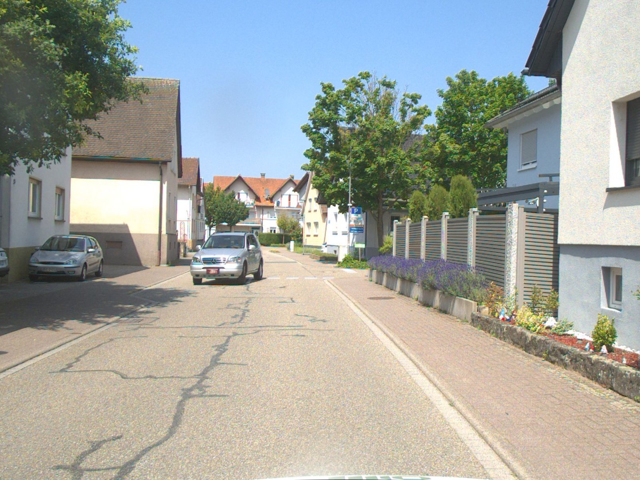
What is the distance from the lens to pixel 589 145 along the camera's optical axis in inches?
394

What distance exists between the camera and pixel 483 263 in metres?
13.2

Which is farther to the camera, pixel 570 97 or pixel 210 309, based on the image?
pixel 210 309

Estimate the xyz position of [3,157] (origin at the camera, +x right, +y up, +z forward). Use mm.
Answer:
(-5401, 1337, 11226)

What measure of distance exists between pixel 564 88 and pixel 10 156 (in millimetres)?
9825

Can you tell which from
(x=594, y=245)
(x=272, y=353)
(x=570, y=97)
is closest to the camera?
(x=272, y=353)

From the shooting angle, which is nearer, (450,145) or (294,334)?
(294,334)

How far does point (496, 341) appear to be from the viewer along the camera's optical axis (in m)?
9.60

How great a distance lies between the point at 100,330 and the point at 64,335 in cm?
84

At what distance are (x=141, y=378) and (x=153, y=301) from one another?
9.54 metres

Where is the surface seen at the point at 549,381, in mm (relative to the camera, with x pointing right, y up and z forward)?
(2450, -1439, 6818)

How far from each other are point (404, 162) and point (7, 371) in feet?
93.8

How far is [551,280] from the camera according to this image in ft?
38.1

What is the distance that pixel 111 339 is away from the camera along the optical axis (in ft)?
34.9

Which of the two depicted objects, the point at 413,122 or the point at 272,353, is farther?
the point at 413,122

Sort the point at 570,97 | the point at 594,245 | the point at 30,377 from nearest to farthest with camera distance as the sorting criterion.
the point at 30,377 → the point at 594,245 → the point at 570,97

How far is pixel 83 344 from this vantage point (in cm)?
1013

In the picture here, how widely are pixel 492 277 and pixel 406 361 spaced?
196 inches

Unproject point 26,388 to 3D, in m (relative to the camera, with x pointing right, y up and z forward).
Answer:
(-3.15, -1.52, 7.07)

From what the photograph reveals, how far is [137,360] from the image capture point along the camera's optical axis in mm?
8548

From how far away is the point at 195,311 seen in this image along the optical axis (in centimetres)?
1458

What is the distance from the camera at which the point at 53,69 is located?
43.8 feet

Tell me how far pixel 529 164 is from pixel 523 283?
12.9 metres
